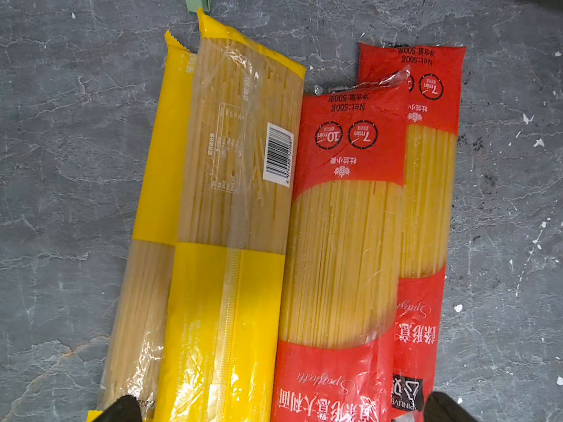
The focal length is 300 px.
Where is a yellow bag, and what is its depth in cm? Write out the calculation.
Position in the image: (211, 415)
Edge pixels: (177, 239), (283, 253)
Span in pixels = sqrt((283 - 177)^2 + (253 - 239)^2) = 107 px
Real span ≈ 7.2 cm
Depth = focal length * real span / span in pixels = 300 * 7.2 / 107 = 20.2 cm
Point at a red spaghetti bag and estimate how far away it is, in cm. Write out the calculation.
Position in the image: (434, 83)
Edge pixels: (395, 417), (412, 47)
Span in pixels = sqrt((412 - 395)^2 + (417 - 47)^2) = 370 px
Real span ≈ 26.7 cm
Depth = focal length * real span / span in pixels = 300 * 26.7 / 370 = 21.6 cm
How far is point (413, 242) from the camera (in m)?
0.220
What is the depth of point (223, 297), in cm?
19.0
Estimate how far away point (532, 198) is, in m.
0.274
